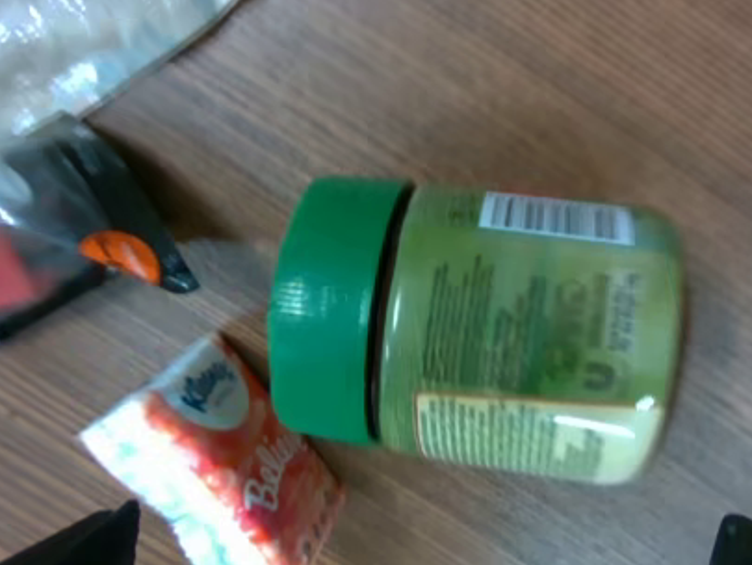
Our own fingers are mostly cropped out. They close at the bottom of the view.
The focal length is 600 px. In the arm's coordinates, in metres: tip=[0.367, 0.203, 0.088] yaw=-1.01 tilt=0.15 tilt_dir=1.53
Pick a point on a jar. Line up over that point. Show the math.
Jar: at (474, 322)
Going straight down, the gripper lands at: (439, 444)
Offset right in the picture ≈ 0.007 m
Offset up in the picture ≈ 0.028 m
Picture right, in the arm's axes = (cos(yaw), sin(yaw)) = (cos(-1.01), sin(-1.01)) = (0.532, -0.847)
Picture up, in the arm's axes = (-sin(yaw), cos(yaw)) = (0.847, 0.532)
Move = offset right × picture right + offset up × picture up = 0.007 × (0.532, -0.847) + 0.028 × (0.847, 0.532) = (0.027, 0.009) m
Goal = tip + move = (0.367, 0.203) + (0.027, 0.009) = (0.394, 0.212) m
Distance to move = √(0.027² + 0.009²) = 0.028 m
Lined up already (within 0.02 m)? 0.028 ≥ 0.02, so no
